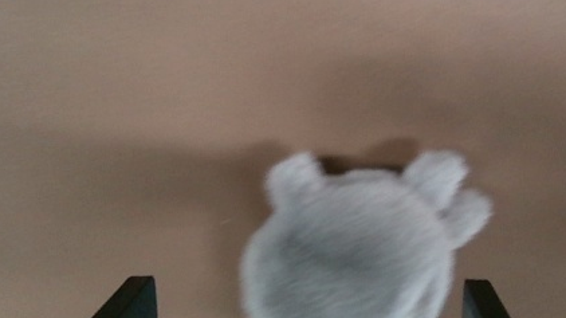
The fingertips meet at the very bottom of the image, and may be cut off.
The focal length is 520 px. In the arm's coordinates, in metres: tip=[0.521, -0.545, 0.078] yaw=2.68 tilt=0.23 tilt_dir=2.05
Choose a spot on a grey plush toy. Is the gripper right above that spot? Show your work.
Grey plush toy: at (348, 266)
Where the gripper would land: (297, 255)
Offset right in the image ~ 0.019 m
Offset up in the image ~ -0.004 m
Image right, in the arm's axes = (cos(yaw), sin(yaw)) = (cos(2.68), sin(2.68)) = (-0.895, 0.445)
Image up, in the arm's axes = (-sin(yaw), cos(yaw)) = (-0.445, -0.895)
Move = offset right * image right + offset up * image up = 0.019 * (-0.895, 0.445) + (-0.004) * (-0.445, -0.895) = (-0.015, 0.012) m
Goal = tip + move = (0.521, -0.545) + (-0.015, 0.012) = (0.506, -0.533) m
Distance to move = sqrt((-0.015)**2 + 0.012**2) = 0.019 m
Lined up (within 0.02 m)? 0.019 < 0.02, so yes
